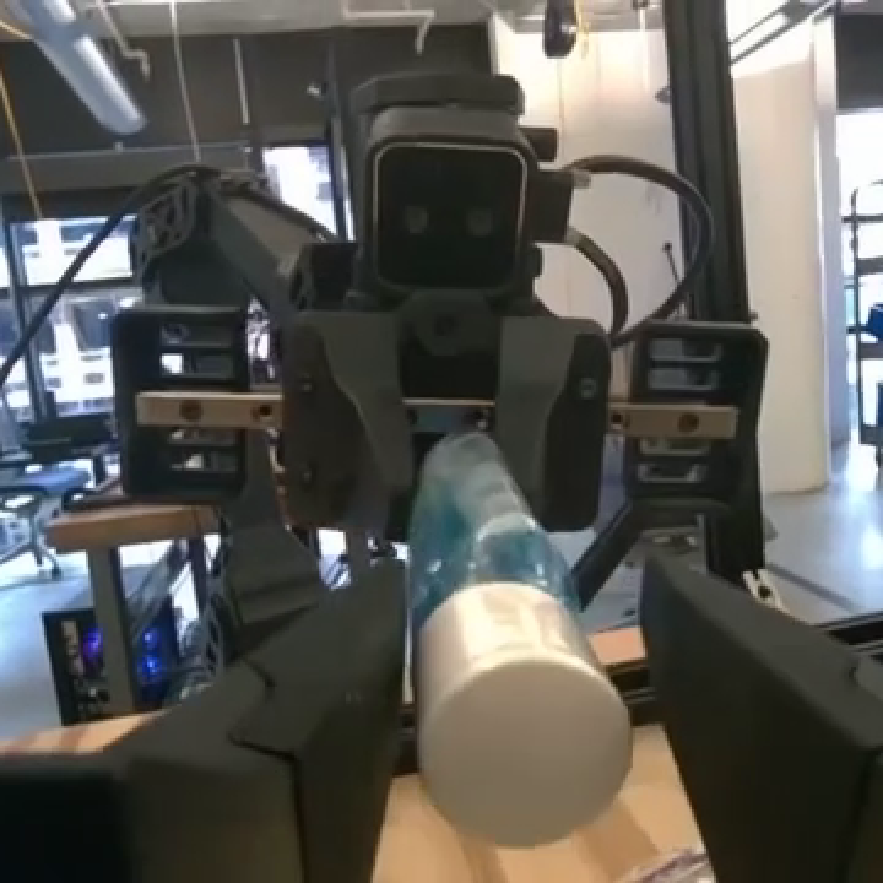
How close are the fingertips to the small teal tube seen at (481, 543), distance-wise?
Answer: 9 mm
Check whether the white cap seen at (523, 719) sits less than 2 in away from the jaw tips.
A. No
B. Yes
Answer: B. Yes
